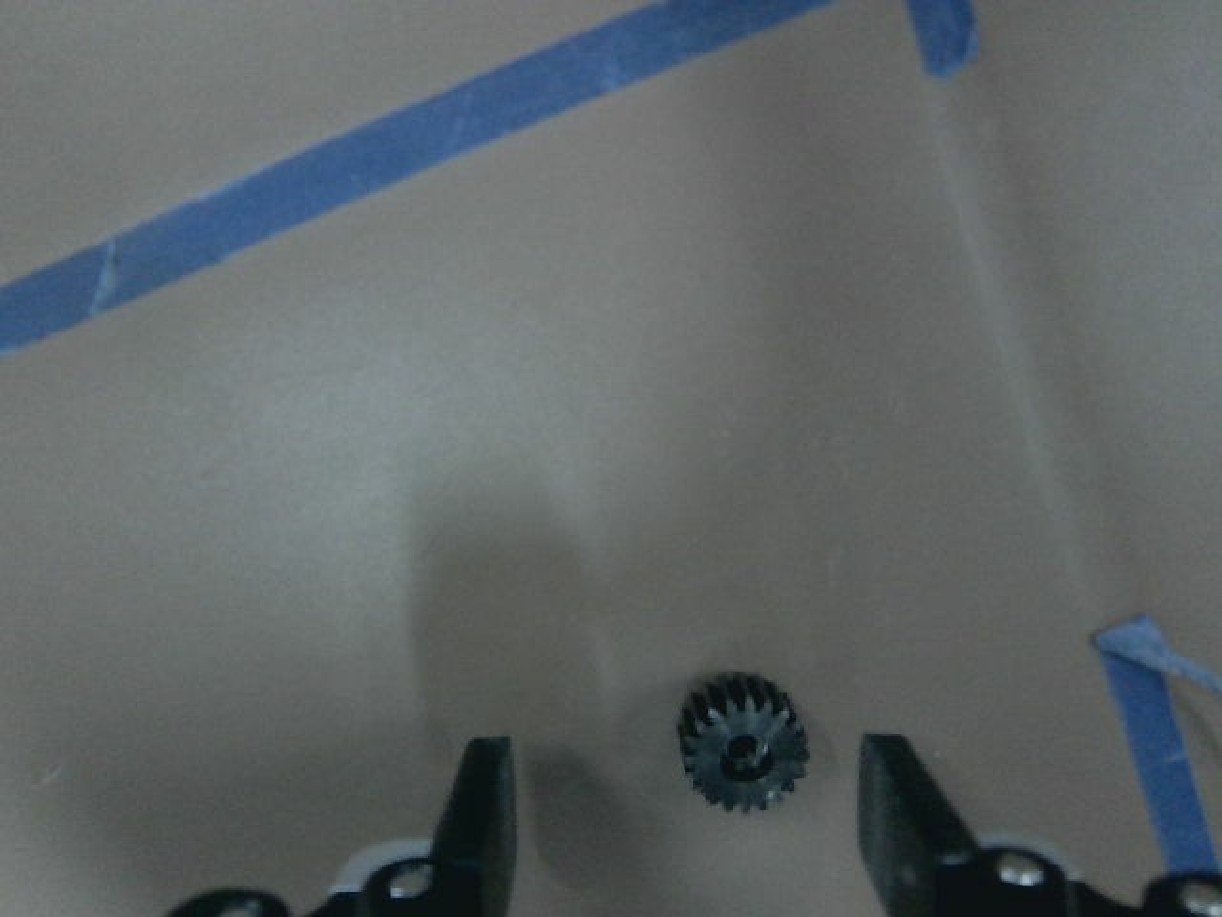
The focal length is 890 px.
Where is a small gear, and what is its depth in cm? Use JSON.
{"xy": [739, 730], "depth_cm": 15.9}
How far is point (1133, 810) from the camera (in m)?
0.17
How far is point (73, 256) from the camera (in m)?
0.14
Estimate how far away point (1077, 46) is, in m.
0.14
